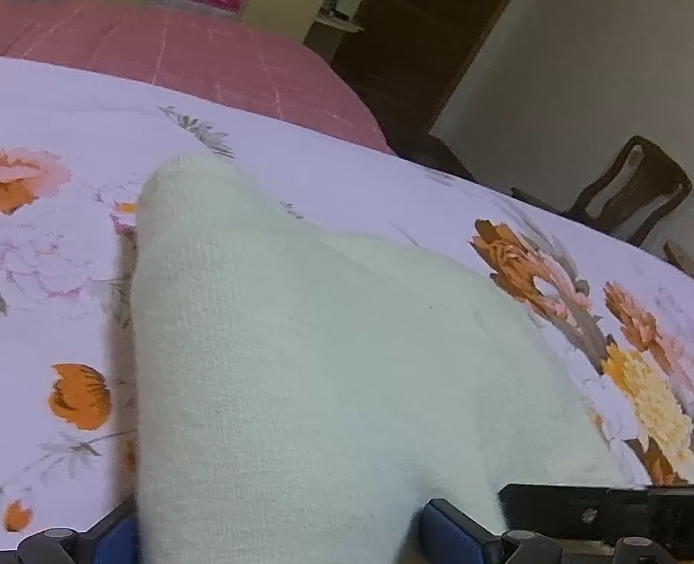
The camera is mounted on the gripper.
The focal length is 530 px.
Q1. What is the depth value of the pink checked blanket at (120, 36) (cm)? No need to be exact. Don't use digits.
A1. one hundred twenty-one centimetres

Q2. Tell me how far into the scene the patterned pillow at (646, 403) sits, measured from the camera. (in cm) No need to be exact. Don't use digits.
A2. not in frame

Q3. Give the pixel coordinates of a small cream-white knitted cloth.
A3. (290, 351)

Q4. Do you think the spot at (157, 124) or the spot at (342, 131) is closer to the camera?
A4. the spot at (157, 124)

